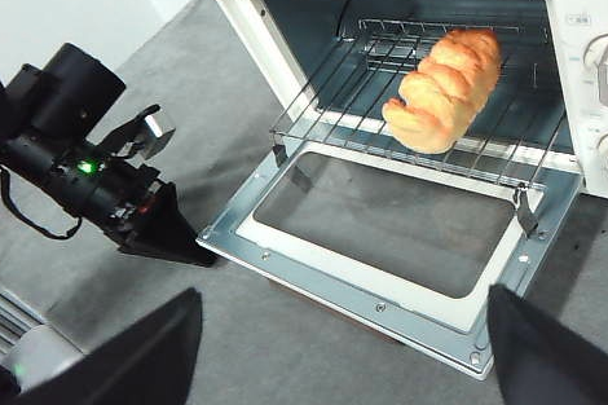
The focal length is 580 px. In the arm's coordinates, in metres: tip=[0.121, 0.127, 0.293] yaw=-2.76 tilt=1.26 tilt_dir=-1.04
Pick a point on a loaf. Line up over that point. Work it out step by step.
Loaf: pixel (446, 89)
Spot straight below the gripper: below the picture
Gap right in the picture ≈ 0.014 m
Gap up in the picture ≈ 0.272 m
Picture right, in the arm's axes = (cos(yaw), sin(yaw)) = (cos(-2.76), sin(-2.76)) = (-0.928, -0.372)
Picture up, in the arm's axes = (-sin(yaw), cos(yaw)) = (0.372, -0.928)
Move = gap right · picture right + gap up · picture up = 0.014 · (-0.928, -0.372) + 0.272 · (0.372, -0.928) = (0.088, -0.258) m
New position = tip + move = (0.121, 0.127) + (0.088, -0.258) = (0.209, -0.131) m
Distance to move = √(0.088² + (-0.258)²) = 0.273 m
Lined up to begin with (within 0.02 m)? 0.273 ≥ 0.02, so no
